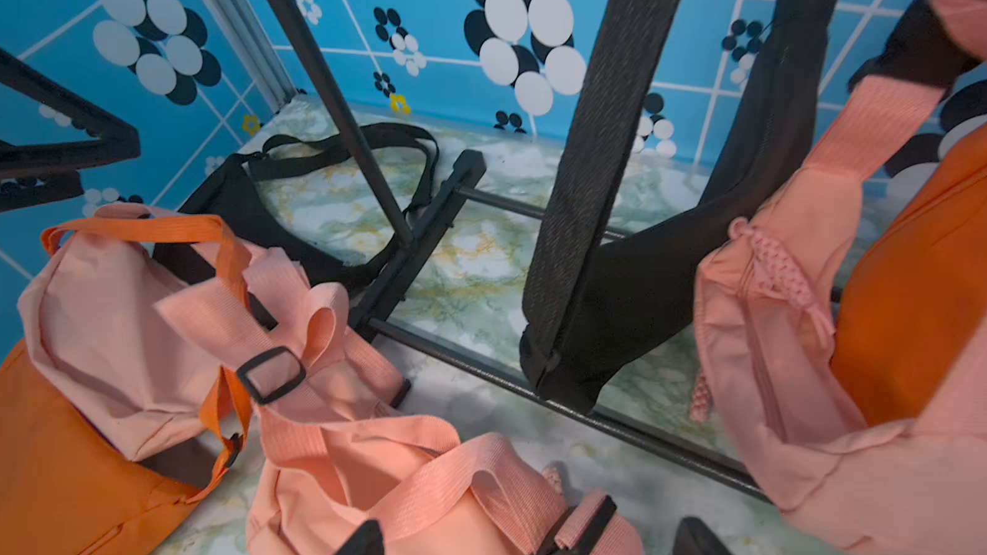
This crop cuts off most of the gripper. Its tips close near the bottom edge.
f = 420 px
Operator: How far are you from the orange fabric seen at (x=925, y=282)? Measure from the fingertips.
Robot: 313 millimetres
